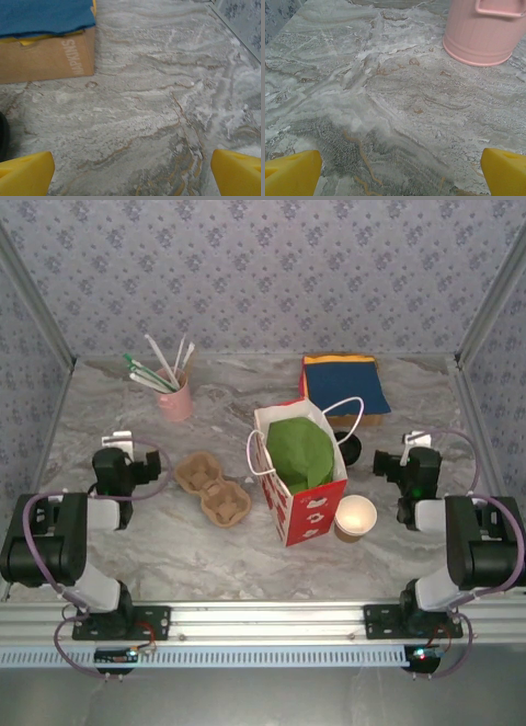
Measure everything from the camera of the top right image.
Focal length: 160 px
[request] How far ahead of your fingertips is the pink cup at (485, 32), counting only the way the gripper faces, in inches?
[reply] Something like 4.3 in.
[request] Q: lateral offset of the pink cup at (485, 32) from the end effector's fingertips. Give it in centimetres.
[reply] About 8.8 cm to the right.
